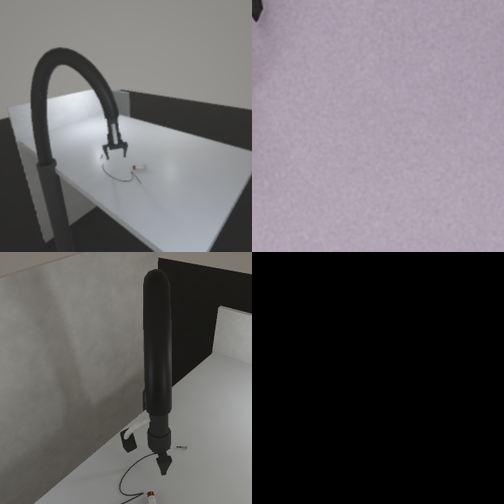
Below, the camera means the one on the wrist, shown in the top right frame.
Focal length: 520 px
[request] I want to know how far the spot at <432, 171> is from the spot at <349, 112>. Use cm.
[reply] 2.9
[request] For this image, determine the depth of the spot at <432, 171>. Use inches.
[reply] 6.0
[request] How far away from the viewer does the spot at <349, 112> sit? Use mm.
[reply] 151
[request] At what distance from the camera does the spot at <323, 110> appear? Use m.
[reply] 0.153
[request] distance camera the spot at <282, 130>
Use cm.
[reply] 15.7
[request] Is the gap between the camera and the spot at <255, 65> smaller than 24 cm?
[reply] Yes
